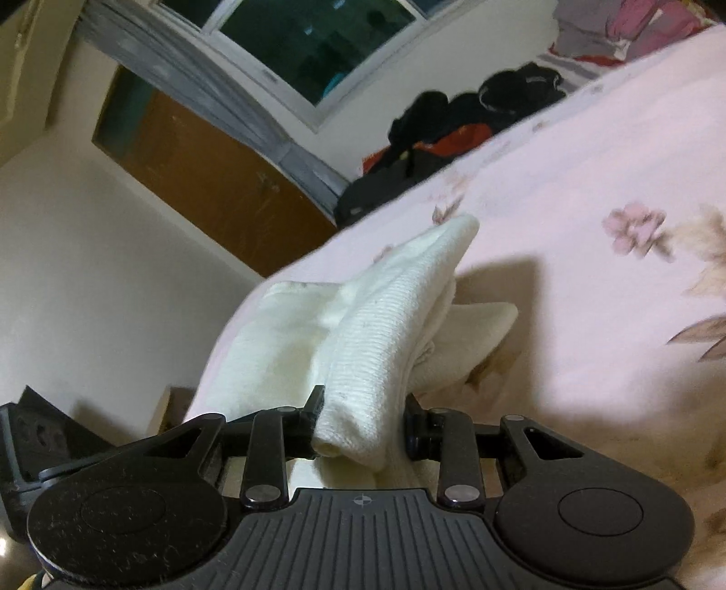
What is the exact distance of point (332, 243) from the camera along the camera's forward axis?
55.8 cm

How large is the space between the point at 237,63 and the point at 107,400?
2.069m

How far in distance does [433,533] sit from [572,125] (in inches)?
15.40

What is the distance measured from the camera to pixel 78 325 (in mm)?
1509

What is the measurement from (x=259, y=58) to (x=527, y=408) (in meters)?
2.068

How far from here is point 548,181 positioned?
0.845ft

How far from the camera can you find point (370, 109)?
1.585m

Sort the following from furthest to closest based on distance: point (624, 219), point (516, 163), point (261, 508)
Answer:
point (516, 163)
point (624, 219)
point (261, 508)

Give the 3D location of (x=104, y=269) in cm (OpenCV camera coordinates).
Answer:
(-168.9, -28.8, 175.1)

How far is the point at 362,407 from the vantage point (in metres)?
0.105

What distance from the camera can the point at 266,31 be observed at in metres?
1.325

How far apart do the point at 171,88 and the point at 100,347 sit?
1566 millimetres

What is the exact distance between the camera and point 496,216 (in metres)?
0.287

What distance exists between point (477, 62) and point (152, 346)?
248.3cm

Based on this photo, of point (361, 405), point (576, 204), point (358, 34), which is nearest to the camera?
point (361, 405)

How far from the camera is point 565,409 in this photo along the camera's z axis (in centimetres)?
15.3

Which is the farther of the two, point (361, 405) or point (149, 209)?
point (149, 209)

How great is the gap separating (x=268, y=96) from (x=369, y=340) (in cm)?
198.3

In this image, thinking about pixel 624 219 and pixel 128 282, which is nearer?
pixel 624 219

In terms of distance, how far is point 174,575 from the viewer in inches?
1.28

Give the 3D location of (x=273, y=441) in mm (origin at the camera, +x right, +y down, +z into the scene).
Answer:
(-21, 31, 76)

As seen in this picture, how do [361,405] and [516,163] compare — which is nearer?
[361,405]

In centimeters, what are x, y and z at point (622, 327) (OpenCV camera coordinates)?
(14.7, 0.8, 14.9)
